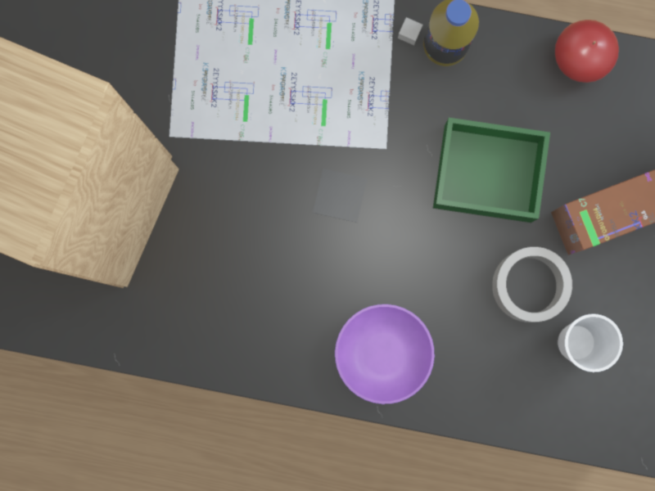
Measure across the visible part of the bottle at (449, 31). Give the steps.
True size ~ 6.0 cm
Endpoints: (428, 25), (472, 39)
Size in the image = sqrt((472 - 428)**2 + (39 - 25)**2) = 46 px
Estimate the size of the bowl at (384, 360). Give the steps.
True size ~ 13.0 cm
Endpoints: (384, 304), (384, 403)
Size in the image = 403 - 304 = 99 px
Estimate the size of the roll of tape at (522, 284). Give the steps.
True size ~ 10.3 cm
Endpoints: (492, 284), (571, 284)
Size in the image = 571 - 492 = 79 px
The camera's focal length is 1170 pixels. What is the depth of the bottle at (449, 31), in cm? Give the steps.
Depth = focal length * true size / size in the image = 1170 * 6.0 / 46 = 152.6 cm
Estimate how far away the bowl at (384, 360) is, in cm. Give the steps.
Depth = focal length * true size / size in the image = 1170 * 13.0 / 99 = 153.6 cm
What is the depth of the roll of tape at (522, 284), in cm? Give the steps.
Depth = focal length * true size / size in the image = 1170 * 10.3 / 79 = 152.5 cm
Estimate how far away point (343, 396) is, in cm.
157.1
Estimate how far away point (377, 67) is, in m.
1.61
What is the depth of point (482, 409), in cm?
157.0
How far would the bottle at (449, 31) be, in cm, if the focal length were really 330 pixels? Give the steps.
Depth = focal length * true size / size in the image = 330 * 6.0 / 46 = 43.0 cm
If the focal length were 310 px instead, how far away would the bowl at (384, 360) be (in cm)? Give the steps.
Depth = focal length * true size / size in the image = 310 * 13.0 / 99 = 40.7 cm
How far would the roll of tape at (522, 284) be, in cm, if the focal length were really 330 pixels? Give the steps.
Depth = focal length * true size / size in the image = 330 * 10.3 / 79 = 43.0 cm
